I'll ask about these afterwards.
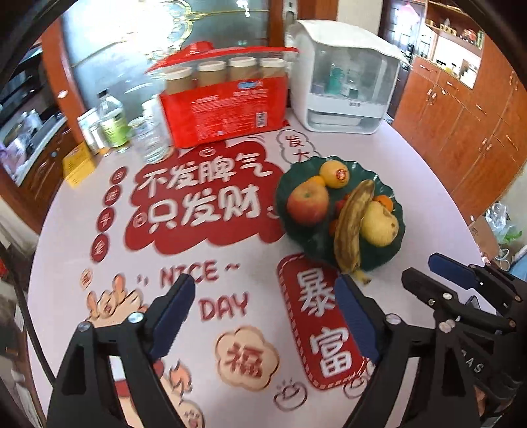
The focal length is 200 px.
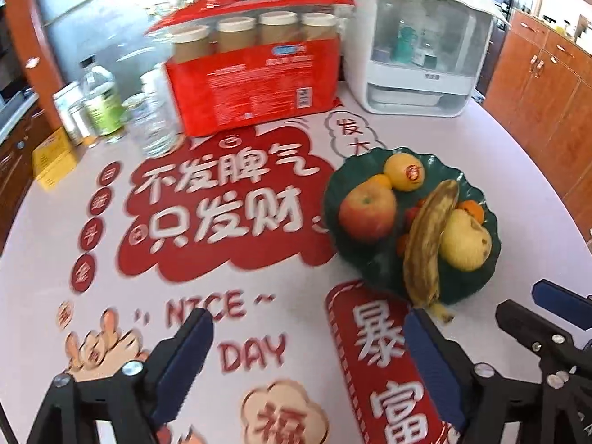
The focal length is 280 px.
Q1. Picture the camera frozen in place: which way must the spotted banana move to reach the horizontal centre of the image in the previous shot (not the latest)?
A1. Left.

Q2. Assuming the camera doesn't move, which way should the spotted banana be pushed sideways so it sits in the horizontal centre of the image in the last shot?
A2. Left.

